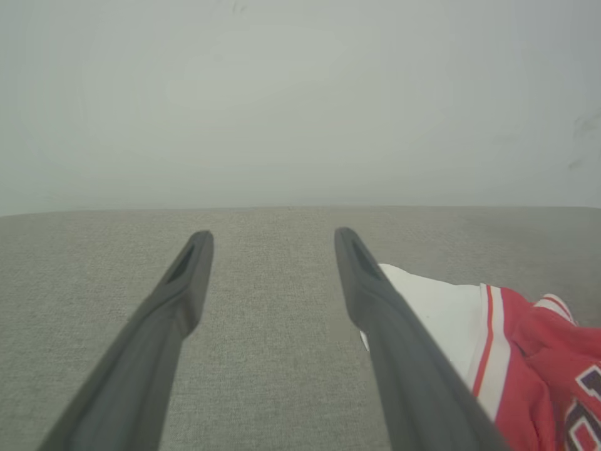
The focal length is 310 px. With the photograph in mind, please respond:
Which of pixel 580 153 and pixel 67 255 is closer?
pixel 67 255

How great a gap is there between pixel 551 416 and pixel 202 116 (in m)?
0.549

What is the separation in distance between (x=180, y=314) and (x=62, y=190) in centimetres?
63.2

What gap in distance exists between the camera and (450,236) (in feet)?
1.264

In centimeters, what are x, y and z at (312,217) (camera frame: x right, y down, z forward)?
(1.6, -1.1, 40.7)

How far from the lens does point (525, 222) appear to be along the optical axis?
1.449ft

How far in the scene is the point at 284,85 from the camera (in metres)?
0.512

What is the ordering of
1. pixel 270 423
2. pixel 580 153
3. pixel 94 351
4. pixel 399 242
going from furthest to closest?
pixel 580 153 → pixel 399 242 → pixel 94 351 → pixel 270 423

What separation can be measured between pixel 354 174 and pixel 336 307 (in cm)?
39.8

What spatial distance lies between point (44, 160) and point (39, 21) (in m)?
0.225

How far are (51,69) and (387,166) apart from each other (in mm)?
606

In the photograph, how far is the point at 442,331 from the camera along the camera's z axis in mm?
248

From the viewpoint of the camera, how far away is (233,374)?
0.686ft

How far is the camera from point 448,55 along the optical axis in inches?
20.80

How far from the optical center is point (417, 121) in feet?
1.907

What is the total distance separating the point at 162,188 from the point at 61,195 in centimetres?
19.1

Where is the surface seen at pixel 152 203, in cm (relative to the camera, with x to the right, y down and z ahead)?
(-28.7, -4.4, 58.2)

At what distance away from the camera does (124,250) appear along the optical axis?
320mm

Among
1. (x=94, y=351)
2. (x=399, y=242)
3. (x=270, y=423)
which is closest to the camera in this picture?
(x=270, y=423)

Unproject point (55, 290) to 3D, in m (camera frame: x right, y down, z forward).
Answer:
(-0.218, 0.059, 0.262)

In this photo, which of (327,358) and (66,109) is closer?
(327,358)

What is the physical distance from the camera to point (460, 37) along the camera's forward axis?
0.516 metres

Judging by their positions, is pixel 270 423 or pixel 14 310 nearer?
pixel 270 423
